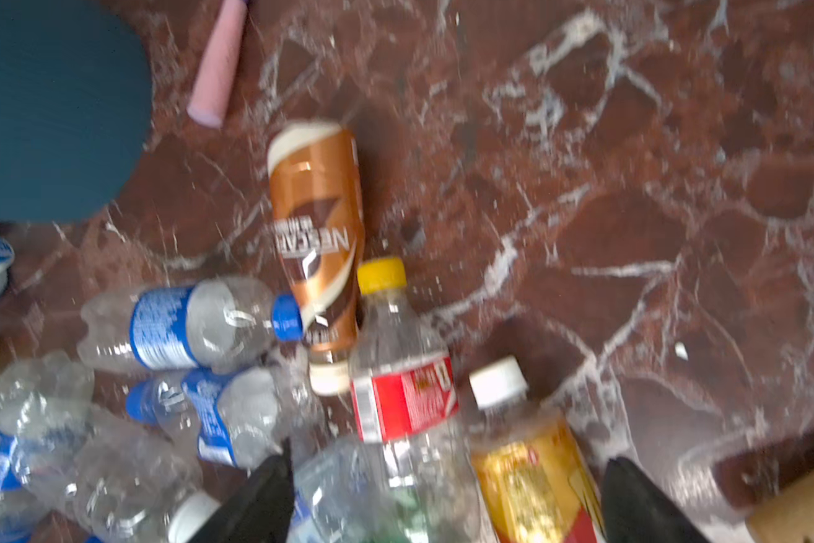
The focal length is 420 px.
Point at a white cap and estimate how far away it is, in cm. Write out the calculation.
Location: (496, 384)
Endpoints: (473, 393), (521, 373)
Apparent span = √((521 − 473)² + (393 − 373)²) = 52 px
True span ≈ 2.9 cm
Distance from the camera = focal length × true span / apparent span = 420 × 2.9 / 52 = 23.4 cm
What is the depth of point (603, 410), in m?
0.252
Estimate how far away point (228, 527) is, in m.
0.071
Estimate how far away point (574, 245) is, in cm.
26.5
